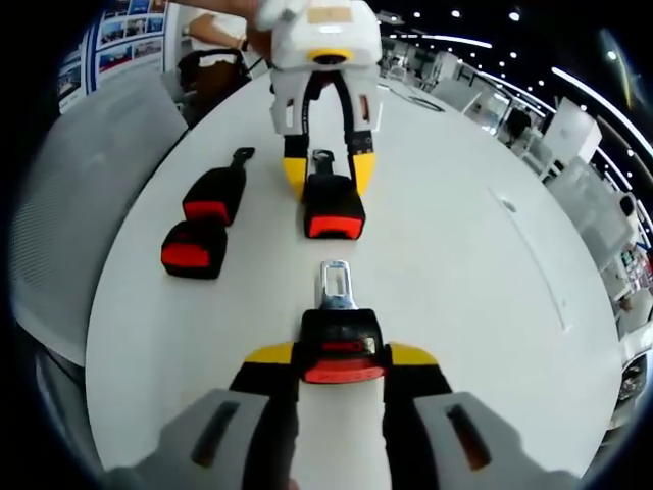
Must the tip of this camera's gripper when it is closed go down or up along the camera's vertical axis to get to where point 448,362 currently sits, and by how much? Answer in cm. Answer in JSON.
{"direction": "down", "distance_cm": 2.7}

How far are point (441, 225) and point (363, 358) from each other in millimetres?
187

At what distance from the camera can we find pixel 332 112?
0.416 m

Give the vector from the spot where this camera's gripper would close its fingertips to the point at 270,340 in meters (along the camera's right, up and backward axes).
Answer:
(-0.047, 0.001, -0.007)

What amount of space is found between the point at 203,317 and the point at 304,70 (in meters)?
0.209

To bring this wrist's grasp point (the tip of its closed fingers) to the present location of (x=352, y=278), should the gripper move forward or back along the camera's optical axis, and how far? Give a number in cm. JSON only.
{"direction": "forward", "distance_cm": 4.6}

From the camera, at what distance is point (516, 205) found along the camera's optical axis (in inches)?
12.88

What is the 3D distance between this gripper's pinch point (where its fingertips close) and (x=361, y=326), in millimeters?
23

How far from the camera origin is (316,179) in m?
0.200

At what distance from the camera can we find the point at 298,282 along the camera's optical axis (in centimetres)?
16.2

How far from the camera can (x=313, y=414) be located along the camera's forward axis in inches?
4.17

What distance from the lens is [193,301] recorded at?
136 millimetres

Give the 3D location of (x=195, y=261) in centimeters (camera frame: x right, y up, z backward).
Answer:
(-10.1, -0.9, -13.3)

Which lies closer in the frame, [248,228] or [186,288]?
[186,288]

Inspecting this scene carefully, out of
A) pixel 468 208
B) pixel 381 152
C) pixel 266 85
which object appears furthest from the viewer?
pixel 266 85

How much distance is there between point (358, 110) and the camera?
160mm

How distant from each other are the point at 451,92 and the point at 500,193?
139.3 centimetres

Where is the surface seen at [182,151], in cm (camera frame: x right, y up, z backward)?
(-24.7, 16.0, -26.1)

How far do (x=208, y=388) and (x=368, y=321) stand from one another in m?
0.115

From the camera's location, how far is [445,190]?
28.3 centimetres

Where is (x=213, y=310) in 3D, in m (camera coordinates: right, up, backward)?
(-0.088, -0.045, -0.136)

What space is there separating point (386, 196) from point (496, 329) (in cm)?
19.2

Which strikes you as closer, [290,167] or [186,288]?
[186,288]

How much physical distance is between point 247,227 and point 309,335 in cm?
11.9

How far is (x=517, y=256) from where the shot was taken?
22.8cm

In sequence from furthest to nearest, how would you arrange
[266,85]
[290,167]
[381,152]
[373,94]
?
[266,85] → [381,152] → [290,167] → [373,94]

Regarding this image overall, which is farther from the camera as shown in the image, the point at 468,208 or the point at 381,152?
the point at 381,152
